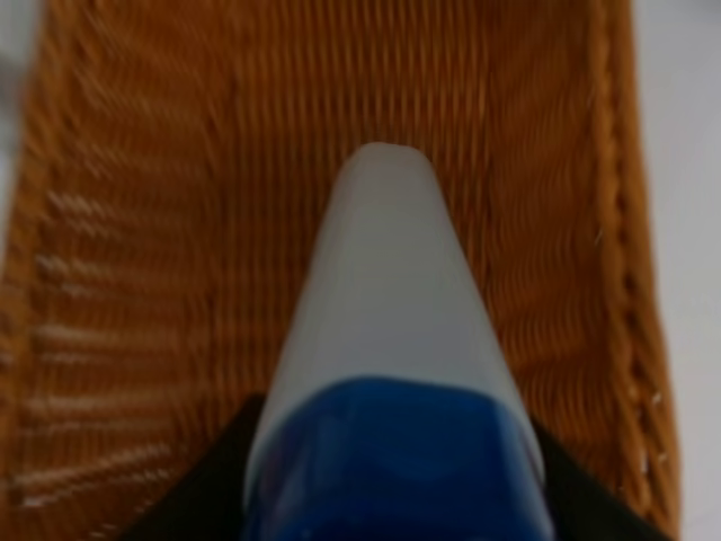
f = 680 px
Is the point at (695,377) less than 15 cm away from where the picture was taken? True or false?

False.

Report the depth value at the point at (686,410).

25.8 cm.

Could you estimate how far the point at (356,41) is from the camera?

Depth: 23.4 cm.

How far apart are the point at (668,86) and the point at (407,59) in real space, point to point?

Just about 10.2 cm.

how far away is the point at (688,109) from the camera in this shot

Somewhere near 25.5 cm.

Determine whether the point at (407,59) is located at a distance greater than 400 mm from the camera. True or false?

False.

